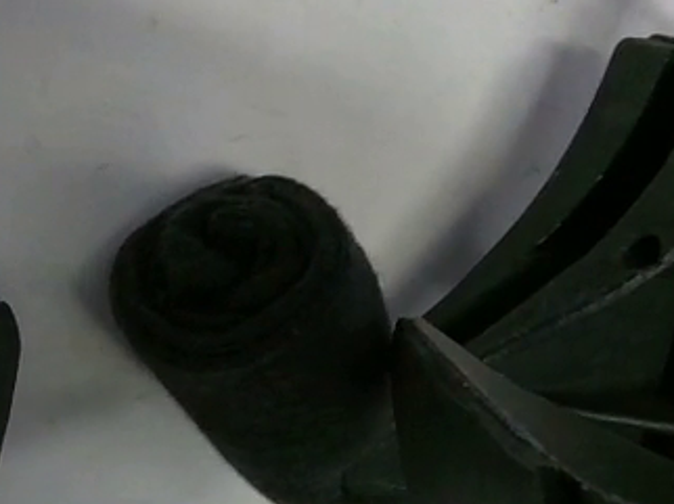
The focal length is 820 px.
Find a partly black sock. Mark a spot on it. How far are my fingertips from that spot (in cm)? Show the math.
Where the fingertips would meet: at (200, 332), depth ~ 14.9 cm
Partly black sock: at (248, 302), depth ~ 15.5 cm
Ahead = object depth - fingertip depth = 15.5 - 14.9 = 0.6 cm
Right of the fingertips ~ 0.9 cm
Down from the fingertips ~ -0.5 cm
Straight-line distance = sqrt(ahead**2 + right**2 + down**2) = sqrt(0.6**2 + 0.9**2 + (-0.5)**2) = 1.2 cm
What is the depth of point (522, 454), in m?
0.09
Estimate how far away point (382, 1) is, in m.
0.18
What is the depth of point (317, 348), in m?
0.16
